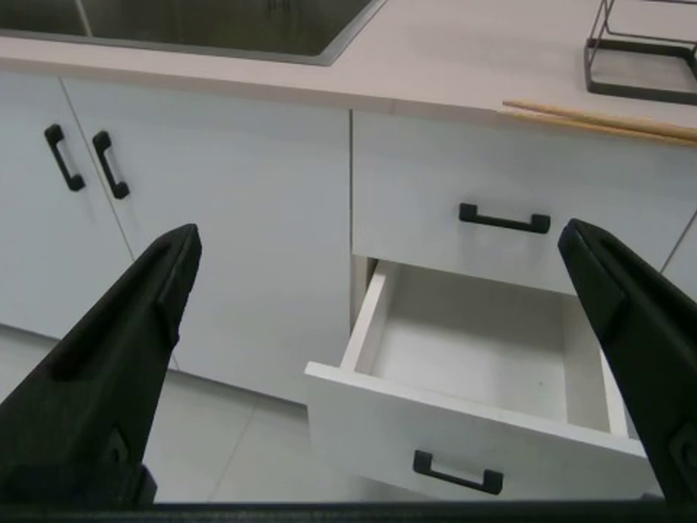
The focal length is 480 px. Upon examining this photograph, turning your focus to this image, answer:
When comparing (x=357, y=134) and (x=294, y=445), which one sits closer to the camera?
(x=357, y=134)

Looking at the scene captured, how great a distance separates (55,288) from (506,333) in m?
0.83

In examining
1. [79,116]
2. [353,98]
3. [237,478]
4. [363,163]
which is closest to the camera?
[353,98]

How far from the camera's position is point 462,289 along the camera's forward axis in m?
0.83

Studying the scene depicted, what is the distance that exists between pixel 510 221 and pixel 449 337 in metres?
0.28

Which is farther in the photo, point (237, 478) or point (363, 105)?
point (237, 478)

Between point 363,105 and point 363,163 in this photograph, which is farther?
point 363,163

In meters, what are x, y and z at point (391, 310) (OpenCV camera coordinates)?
(0.071, 0.082, 0.794)

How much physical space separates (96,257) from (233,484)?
19.64 inches

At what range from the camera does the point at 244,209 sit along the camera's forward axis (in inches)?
25.85

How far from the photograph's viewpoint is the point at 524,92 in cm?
50.1

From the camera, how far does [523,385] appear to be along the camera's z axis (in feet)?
2.30

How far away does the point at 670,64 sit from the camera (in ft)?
1.81

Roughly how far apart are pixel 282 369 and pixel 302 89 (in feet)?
1.76

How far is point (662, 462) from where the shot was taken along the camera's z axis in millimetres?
90

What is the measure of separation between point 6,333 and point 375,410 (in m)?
1.09

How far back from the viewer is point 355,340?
1.965 ft

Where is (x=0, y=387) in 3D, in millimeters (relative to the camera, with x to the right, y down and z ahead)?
(-788, 285, 1079)

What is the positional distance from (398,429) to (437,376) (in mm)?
192

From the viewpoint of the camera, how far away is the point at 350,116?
528 mm

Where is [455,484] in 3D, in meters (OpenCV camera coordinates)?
(0.130, 0.272, 0.575)

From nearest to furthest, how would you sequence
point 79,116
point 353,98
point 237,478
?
point 353,98 → point 79,116 → point 237,478

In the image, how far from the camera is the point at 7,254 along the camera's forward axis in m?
0.89
